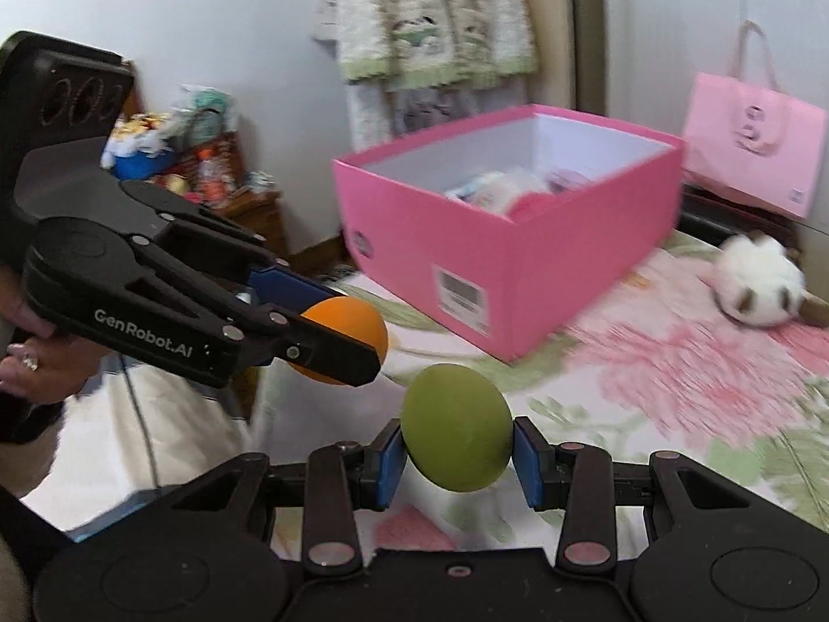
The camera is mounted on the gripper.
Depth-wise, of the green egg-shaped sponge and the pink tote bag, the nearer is the green egg-shaped sponge.
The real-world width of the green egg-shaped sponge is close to 3 cm.
